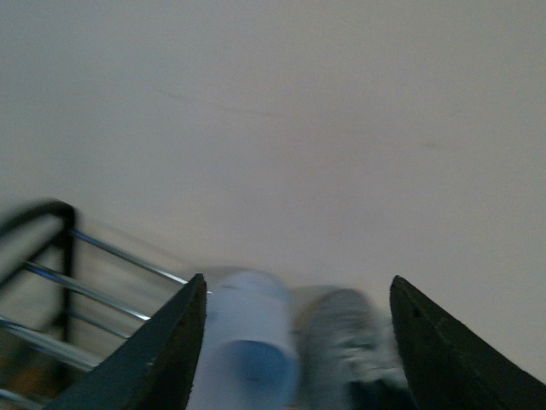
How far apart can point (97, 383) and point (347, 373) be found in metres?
0.256

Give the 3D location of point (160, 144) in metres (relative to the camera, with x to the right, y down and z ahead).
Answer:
(-0.111, -0.063, 0.333)

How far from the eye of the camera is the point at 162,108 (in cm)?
31.6

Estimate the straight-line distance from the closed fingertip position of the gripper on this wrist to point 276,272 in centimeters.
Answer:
29.9

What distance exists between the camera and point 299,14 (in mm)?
261

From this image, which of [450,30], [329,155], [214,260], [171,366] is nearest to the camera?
[171,366]

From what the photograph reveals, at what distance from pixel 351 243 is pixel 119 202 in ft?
0.835

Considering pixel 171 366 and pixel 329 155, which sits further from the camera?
pixel 329 155

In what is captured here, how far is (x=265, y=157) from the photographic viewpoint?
32.6 cm

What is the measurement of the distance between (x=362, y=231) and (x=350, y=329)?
0.324 ft

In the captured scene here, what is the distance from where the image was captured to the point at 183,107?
1.024ft

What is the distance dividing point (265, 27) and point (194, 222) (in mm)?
206

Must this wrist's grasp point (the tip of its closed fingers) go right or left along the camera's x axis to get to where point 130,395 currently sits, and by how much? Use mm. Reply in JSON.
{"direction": "left", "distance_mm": 32}

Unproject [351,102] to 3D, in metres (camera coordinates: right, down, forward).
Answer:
(0.066, -0.091, 0.290)

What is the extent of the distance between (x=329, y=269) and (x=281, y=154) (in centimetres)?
14.8

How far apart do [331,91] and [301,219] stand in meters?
0.131

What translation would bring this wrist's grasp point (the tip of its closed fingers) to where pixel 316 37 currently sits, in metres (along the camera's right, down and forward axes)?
(0.027, -0.158, 0.167)

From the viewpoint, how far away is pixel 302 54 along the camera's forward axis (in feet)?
0.903

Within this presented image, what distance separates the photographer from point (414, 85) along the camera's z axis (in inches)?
10.87

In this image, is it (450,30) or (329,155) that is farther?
(329,155)

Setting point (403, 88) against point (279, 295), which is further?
point (279, 295)

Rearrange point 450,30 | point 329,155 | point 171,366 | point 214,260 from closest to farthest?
point 171,366
point 450,30
point 329,155
point 214,260

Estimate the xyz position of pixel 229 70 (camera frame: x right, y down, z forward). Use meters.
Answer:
(-0.037, -0.118, 0.290)

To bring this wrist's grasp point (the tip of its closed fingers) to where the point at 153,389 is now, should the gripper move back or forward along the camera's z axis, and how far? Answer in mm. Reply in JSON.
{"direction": "back", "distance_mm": 39}

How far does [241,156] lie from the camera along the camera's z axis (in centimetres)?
32.9

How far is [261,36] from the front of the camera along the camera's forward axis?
27.3 cm

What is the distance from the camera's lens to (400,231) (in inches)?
13.76
